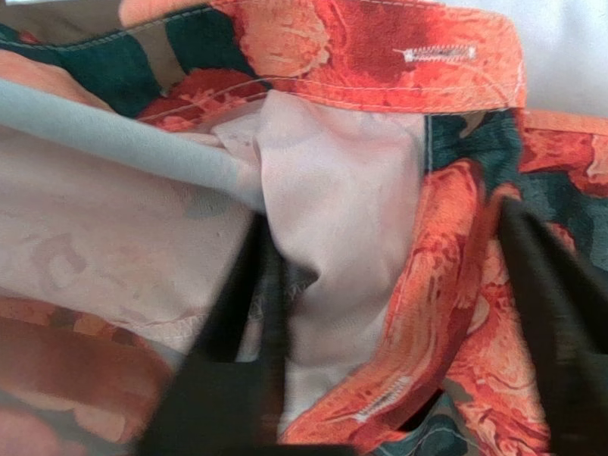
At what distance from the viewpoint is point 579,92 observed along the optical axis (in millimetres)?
172

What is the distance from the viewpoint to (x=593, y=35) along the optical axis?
0.538ft

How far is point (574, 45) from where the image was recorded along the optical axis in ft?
0.556

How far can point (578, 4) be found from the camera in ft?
0.543
